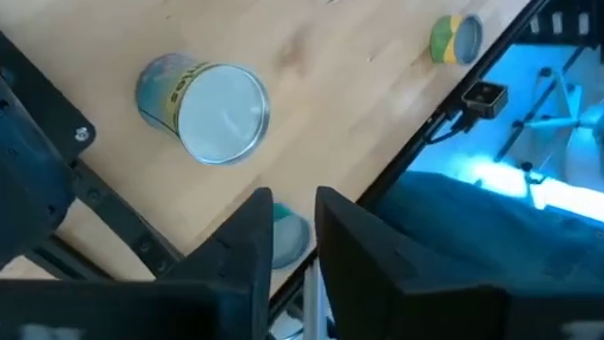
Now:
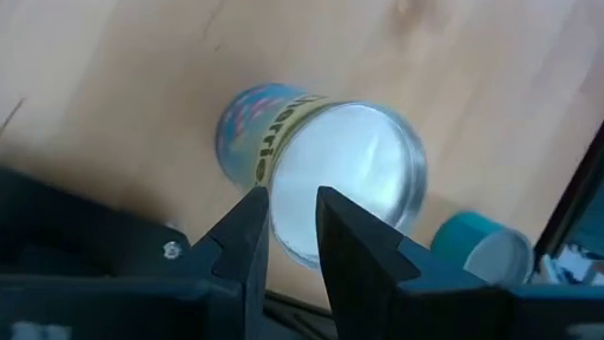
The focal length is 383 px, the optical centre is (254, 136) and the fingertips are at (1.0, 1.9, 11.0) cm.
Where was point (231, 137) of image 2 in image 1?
[157, 73]
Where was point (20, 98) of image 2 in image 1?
out of view
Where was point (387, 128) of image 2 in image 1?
[251, 86]
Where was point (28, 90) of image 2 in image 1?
out of view
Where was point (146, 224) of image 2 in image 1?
[71, 107]
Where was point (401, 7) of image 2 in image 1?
[286, 51]
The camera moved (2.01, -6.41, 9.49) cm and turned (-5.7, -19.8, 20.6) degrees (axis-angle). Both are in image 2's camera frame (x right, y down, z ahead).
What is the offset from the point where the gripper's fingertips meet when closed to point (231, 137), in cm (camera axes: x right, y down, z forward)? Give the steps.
Match in image 1: (157, 73)
Lens distortion: small
With the camera's turn undone = (157, 73) rotated by (5.7, 19.8, -20.6) degrees = (266, 51)
Disparity in y = 51 - 137 = -86 px
Pixels from centre = 51 - 136 = -85 px
Depth = (focal length * move down - pixels from centre * move ahead) / disparity = (383 * (-6.41) - (-85) * 9.49) / (-86) = (-2455.03 - (-806.65)) / (-86) = -1648.38 / (-86) = 19.2 cm
Right of the camera = (x - centre x) * depth / focal length = (231 - 254) * 19.2 / 383 = -1.2 cm
Down from the camera = (y - centre y) * depth / focal length = (137 - 136) * 19.2 / 383 = 0.1 cm
From the fingertips = (right, down, depth) - fingertips = (-1.2, 0.1, 19.2) - (1.0, 1.9, 11.0) = (-2.2, -1.8, 8.2) cm
If I closed now, would that point be between the fingertips? no
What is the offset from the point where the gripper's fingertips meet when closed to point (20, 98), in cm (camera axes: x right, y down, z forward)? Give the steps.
Match in image 1: out of view, so can't triangulate
Depth: about 19.3 cm
Right of the camera = (x - centre x) * depth / focal length = (20 - 254) * 19.3 / 383 = -11.8 cm
Down from the camera = (y - centre y) * depth / focal length = (98 - 136) * 19.3 / 383 = -1.9 cm
From the fingertips = (right, down, depth) - fingertips = (-11.8, -1.9, 19.3) - (1.0, 1.9, 11.0) = (-12.8, -3.8, 8.3) cm
If I closed now, would that point be between the fingertips? no
